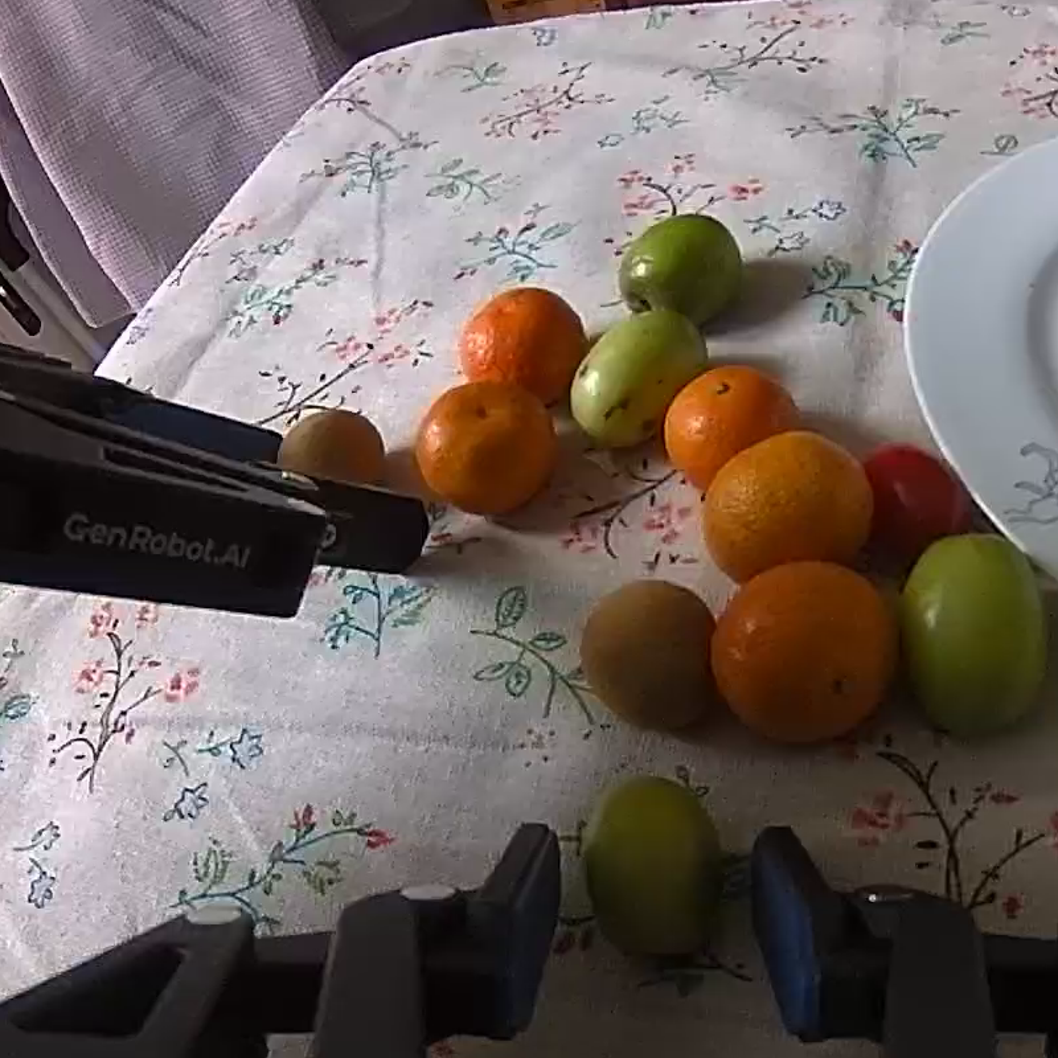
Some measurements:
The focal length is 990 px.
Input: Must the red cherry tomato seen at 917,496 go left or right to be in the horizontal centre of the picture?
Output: Left
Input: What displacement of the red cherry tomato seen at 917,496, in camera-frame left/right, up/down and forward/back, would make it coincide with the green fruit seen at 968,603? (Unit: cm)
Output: Right by 0.2 cm; down by 2.2 cm; back by 2.5 cm
